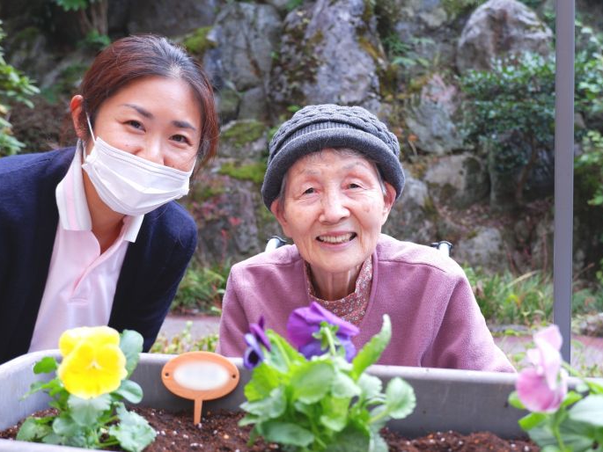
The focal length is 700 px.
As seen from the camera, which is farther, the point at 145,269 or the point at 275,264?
the point at 145,269

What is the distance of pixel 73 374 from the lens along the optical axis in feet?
2.69

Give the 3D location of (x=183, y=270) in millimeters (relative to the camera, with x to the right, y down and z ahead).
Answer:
(-386, 146, 2276)

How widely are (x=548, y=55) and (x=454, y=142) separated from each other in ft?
5.26

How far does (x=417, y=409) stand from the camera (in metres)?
1.03

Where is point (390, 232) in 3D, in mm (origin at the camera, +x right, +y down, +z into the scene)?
(915, 68, 7194)

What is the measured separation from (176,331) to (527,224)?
4265 mm

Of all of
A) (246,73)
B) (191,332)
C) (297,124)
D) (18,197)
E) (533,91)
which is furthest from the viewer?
(246,73)

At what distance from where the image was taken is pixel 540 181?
8.01 m

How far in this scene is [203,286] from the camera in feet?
21.4

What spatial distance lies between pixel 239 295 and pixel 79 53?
9.57 m

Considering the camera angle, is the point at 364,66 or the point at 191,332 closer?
the point at 191,332

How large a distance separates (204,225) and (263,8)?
3.48 metres

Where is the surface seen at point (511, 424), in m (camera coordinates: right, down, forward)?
(0.30, 0.29, 1.01)

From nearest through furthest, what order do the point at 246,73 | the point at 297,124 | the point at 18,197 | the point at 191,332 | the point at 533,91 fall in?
the point at 297,124 → the point at 18,197 → the point at 191,332 → the point at 533,91 → the point at 246,73

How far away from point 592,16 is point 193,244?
8.55 m

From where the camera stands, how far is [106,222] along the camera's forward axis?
214cm

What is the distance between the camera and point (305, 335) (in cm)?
90

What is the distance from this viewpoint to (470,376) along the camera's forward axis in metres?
1.00

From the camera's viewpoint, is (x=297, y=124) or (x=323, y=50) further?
(x=323, y=50)

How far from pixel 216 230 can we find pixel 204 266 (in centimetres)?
44

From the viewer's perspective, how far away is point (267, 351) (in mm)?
830

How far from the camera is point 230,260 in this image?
23.2 feet
